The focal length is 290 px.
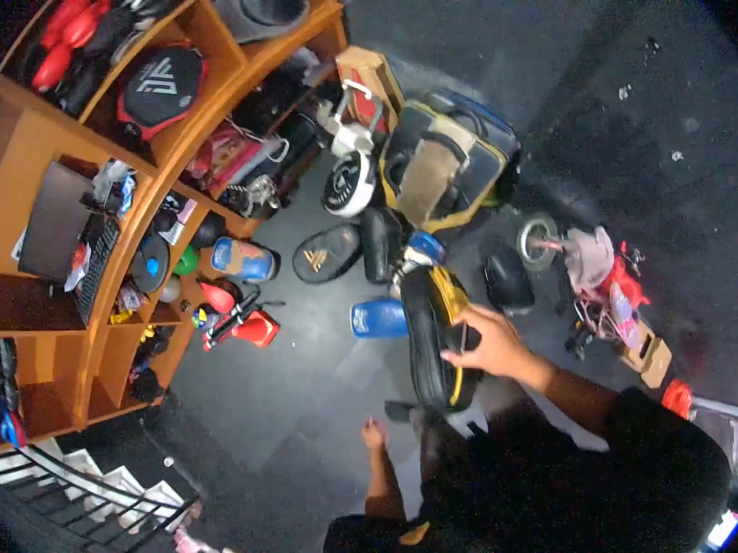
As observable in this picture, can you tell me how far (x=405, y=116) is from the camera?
1036 mm

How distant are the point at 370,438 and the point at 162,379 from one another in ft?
5.039

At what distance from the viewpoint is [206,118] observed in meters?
0.760

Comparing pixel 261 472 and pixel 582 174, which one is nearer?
pixel 582 174

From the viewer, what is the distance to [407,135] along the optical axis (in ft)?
3.499

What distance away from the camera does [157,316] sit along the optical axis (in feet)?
4.278

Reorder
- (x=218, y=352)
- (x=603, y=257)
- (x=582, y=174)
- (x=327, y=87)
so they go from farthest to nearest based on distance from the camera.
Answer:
(x=218, y=352)
(x=327, y=87)
(x=582, y=174)
(x=603, y=257)

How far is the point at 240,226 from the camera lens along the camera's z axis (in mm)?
1350

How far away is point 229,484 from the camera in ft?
4.113

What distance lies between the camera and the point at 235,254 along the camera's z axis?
1.352 metres

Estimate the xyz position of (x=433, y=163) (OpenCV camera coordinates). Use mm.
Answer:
(248, -442, 1025)

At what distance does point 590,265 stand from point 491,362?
1.987 ft

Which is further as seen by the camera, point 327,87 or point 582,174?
point 327,87

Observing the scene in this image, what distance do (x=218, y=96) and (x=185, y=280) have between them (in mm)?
1035

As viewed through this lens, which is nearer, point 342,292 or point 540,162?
point 540,162

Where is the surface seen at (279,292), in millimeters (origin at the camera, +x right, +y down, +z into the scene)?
(-466, 83, 1428)

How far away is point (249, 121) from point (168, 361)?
144.8cm

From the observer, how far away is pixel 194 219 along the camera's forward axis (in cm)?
113.5

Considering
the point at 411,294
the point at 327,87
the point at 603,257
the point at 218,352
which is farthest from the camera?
the point at 218,352

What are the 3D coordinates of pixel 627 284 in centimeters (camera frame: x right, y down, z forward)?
(133.5, 2.8, 100.7)

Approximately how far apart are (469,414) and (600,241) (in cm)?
69.9

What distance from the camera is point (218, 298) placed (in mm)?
1390

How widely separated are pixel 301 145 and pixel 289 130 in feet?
0.394
